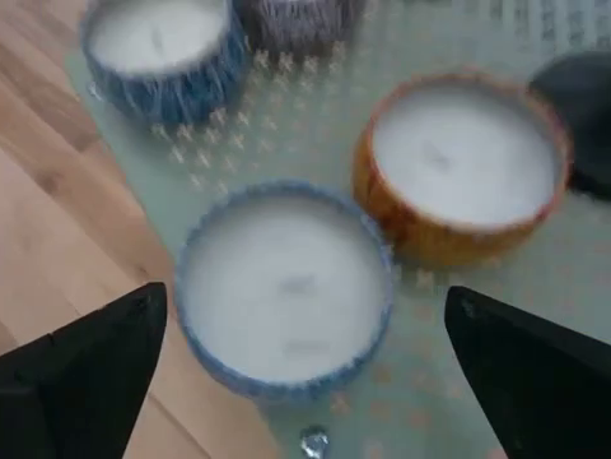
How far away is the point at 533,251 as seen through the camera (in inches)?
5.93

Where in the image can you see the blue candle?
(284, 286)

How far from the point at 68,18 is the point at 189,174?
37.1cm

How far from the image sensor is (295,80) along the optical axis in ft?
0.584

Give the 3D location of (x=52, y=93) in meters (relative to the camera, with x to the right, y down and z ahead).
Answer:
(-0.238, -0.128, 0.365)

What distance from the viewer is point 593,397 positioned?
6.7 centimetres

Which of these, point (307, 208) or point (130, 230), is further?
point (130, 230)

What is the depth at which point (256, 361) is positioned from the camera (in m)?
0.108

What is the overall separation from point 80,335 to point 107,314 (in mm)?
11

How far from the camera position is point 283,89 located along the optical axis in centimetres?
17.6

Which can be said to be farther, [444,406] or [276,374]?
[444,406]

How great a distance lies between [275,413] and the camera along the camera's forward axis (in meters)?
0.127

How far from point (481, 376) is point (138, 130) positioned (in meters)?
0.151

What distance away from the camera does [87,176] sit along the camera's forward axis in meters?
0.331

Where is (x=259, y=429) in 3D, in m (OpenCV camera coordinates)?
(-0.030, 0.128, 0.260)

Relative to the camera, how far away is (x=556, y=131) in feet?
0.424

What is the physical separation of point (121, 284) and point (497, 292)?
253 millimetres

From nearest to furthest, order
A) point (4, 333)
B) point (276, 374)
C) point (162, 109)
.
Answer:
point (276, 374) → point (162, 109) → point (4, 333)
